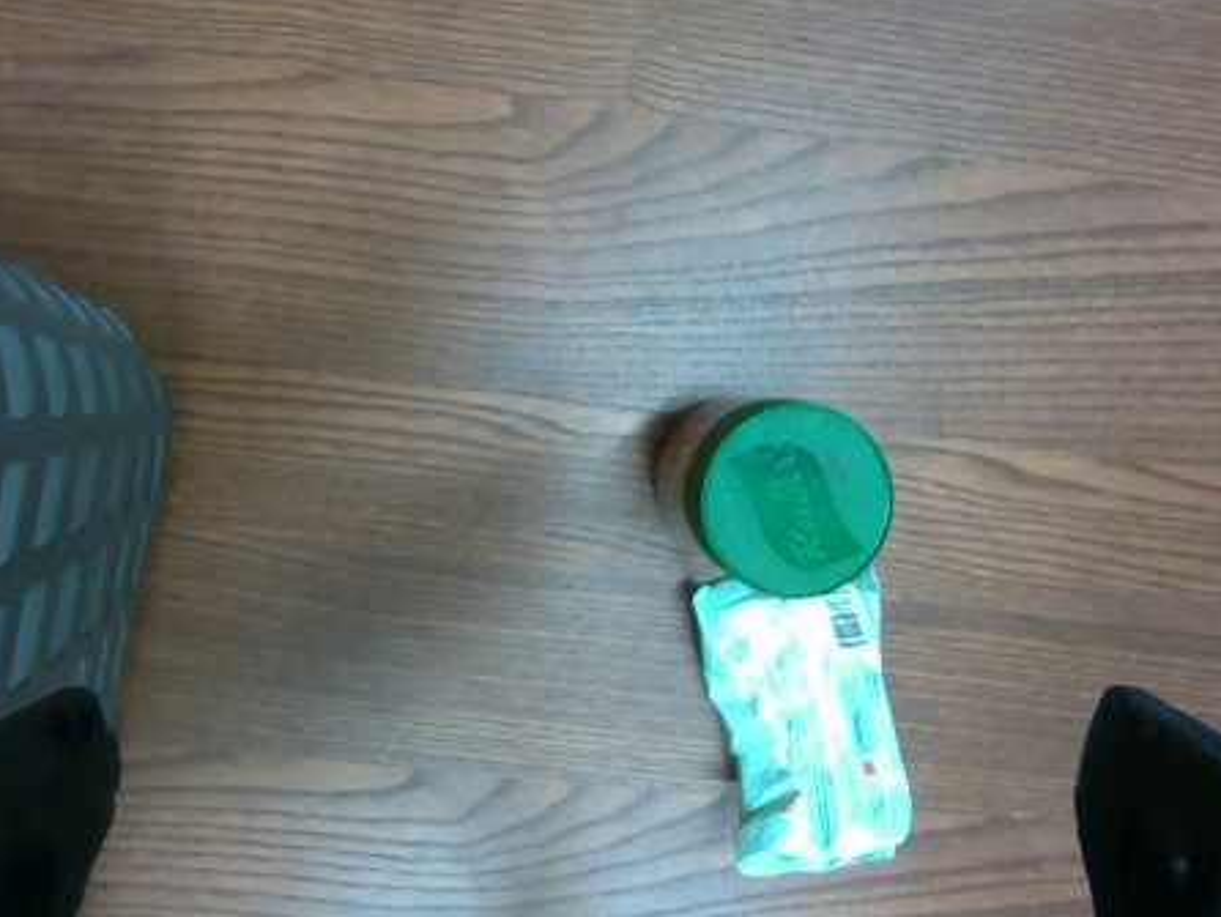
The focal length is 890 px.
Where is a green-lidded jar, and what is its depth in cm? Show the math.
Position in the image: (773, 474)
Opposite edges: (776, 401), (776, 592)
Size in pixels = 592 − 401 = 191 px
Actual size ≈ 6.3 cm
Distance from the camera = focal length × actual size ÷ size in pixels = 890 × 6.3 ÷ 191 = 29.4 cm
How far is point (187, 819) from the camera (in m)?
0.371
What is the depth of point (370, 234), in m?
0.364
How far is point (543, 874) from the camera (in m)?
0.381
